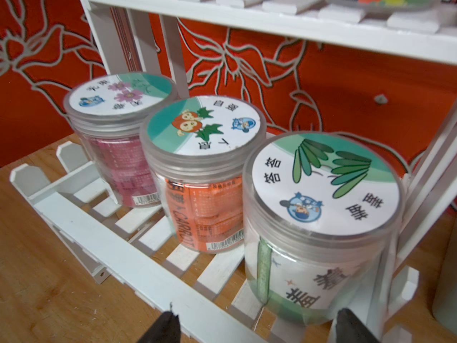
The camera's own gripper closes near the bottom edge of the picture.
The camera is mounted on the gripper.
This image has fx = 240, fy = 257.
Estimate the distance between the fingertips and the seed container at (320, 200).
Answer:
2.3 inches
